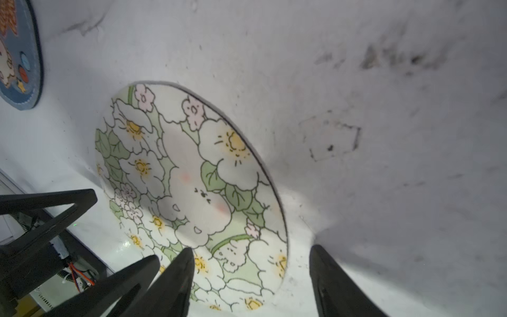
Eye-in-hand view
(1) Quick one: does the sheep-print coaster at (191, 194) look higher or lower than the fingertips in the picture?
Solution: higher
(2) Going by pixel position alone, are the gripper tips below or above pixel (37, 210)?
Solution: below
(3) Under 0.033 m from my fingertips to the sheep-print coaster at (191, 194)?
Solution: no
